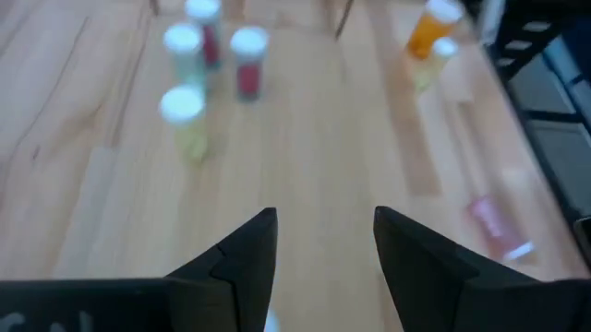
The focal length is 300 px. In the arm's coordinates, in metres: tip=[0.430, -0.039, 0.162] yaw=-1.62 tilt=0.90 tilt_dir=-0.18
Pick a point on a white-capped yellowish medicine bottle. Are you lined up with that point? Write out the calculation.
White-capped yellowish medicine bottle: pixel (183, 100)
Where the gripper would land if it went straight down: (285, 281)
Error right in the image ≈ -0.077 m
Error up in the image ≈ 0.097 m
Image right, in the arm's axes = (cos(yaw), sin(yaw)) = (cos(-1.62), sin(-1.62)) = (-0.049, -0.999)
Image up, in the arm's axes = (-sin(yaw), cos(yaw)) = (0.999, -0.049)
Move = error right * image right + error up * image up = -0.077 * (-0.049, -0.999) + 0.097 * (0.999, -0.049) = (0.101, 0.072) m
New position = tip + move = (0.430, -0.039) + (0.101, 0.072) = (0.531, 0.033) m
Length of the move = sqrt(0.101^2 + 0.072^2) = 0.124 m
Lined up (within 0.02 m)? 0.124 >= 0.02, so no
